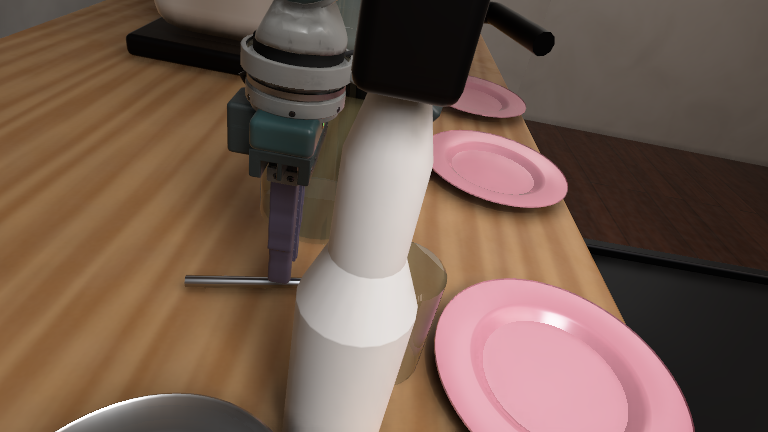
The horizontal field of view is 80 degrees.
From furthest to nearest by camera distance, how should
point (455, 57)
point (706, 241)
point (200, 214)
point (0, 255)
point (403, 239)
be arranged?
point (706, 241)
point (200, 214)
point (0, 255)
point (403, 239)
point (455, 57)

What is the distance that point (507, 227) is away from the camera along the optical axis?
1.768 ft

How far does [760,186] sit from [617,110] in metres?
1.08

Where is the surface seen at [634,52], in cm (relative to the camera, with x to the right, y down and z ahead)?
(168.0, -109.6, 309.3)

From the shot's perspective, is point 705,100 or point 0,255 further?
point 705,100

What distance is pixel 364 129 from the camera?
16.4 centimetres

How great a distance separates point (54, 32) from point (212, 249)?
61.5cm

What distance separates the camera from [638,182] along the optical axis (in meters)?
2.87

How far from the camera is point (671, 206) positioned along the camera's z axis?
2.69 metres

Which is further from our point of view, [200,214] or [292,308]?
[200,214]

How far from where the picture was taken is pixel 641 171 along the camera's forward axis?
9.901 ft

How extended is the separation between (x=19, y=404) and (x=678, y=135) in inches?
158.10

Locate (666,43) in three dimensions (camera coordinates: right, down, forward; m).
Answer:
(1.868, -1.141, 3.051)

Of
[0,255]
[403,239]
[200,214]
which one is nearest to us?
[403,239]

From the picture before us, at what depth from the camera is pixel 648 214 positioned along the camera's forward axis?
2.56m

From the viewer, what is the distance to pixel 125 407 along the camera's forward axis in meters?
0.25

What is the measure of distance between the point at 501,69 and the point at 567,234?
2.75m

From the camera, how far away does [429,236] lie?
19.55 inches

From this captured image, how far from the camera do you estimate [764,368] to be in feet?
1.64

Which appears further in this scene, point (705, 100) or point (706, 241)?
point (705, 100)

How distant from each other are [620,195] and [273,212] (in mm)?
2766

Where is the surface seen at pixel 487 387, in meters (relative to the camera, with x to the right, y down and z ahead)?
(0.077, 0.128, 0.343)

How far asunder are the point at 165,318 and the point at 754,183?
3974mm
